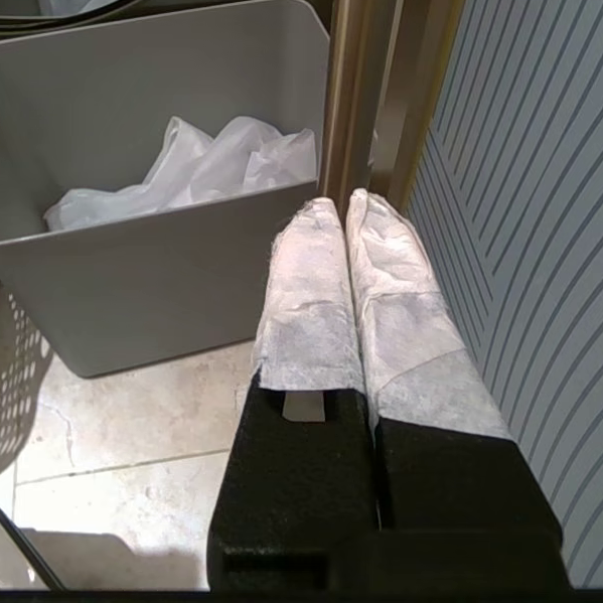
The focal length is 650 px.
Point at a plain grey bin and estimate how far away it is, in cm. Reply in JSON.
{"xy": [137, 289], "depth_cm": 61.9}
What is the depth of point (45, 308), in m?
0.612
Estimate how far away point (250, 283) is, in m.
0.670
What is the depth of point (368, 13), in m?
0.252
